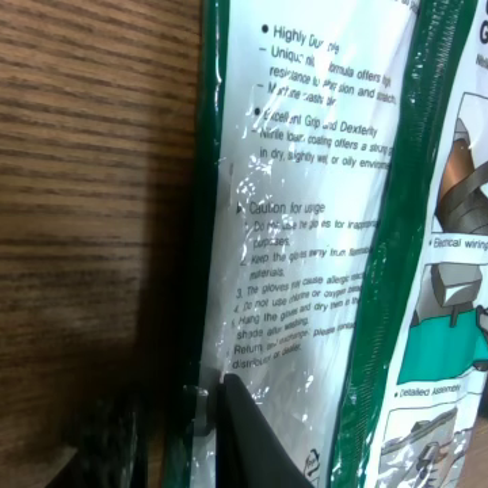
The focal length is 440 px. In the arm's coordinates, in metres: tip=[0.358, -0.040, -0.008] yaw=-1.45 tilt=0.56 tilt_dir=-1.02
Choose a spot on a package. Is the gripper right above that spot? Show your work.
Package: at (305, 56)
Where the gripper would land: (178, 399)
Gap right in the picture ≈ 0.032 m
Gap up in the picture ≈ 0.074 m
Picture right, in the arm's axes = (cos(yaw), sin(yaw)) = (cos(-1.45), sin(-1.45)) = (0.121, -0.993)
Picture up, in the arm's axes = (-sin(yaw), cos(yaw)) = (0.993, 0.121)
Move = gap right × picture right + gap up × picture up = 0.032 × (0.121, -0.993) + 0.074 × (0.993, 0.121) = (0.077, -0.023) m
New position = tip + move = (0.358, -0.040) + (0.077, -0.023) = (0.435, -0.063) m
Length of the move = √(0.077² + (-0.023)²) = 0.080 m
Lined up (within 0.02 m)? 0.080 ≥ 0.02, so no
